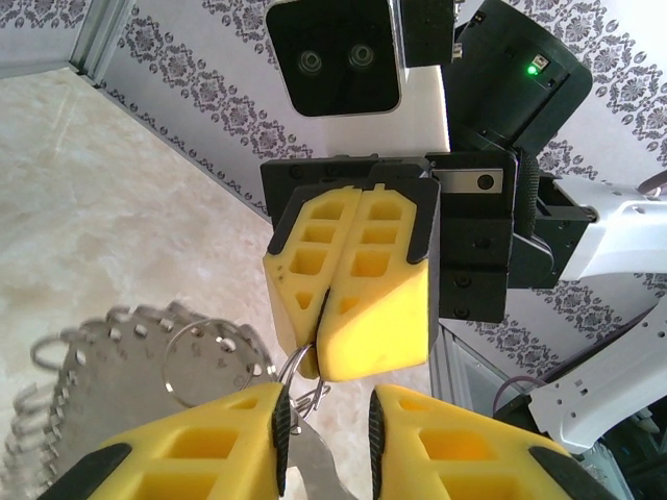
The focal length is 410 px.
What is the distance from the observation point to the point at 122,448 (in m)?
0.063

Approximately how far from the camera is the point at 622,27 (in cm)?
53.1

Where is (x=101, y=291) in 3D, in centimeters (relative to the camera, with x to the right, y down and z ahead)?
(-21.0, 3.5, 38.0)

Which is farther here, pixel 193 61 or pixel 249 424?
pixel 193 61

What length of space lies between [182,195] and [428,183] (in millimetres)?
480

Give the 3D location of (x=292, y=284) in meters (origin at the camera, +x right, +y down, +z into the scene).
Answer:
(-0.010, 0.009, 0.118)

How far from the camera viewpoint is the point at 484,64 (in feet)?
0.659

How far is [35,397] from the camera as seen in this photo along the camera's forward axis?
29.0cm

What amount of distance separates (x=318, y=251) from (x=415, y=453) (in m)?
0.072

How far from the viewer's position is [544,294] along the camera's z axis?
73.7cm

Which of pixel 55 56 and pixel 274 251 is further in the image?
pixel 55 56

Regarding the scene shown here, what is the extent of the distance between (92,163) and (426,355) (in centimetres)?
49.5

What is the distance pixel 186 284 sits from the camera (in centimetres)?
45.2

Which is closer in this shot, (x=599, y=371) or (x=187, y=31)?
(x=599, y=371)

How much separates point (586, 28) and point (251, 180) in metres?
0.536

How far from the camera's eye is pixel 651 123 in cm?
58.0

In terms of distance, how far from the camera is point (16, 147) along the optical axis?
0.426 m
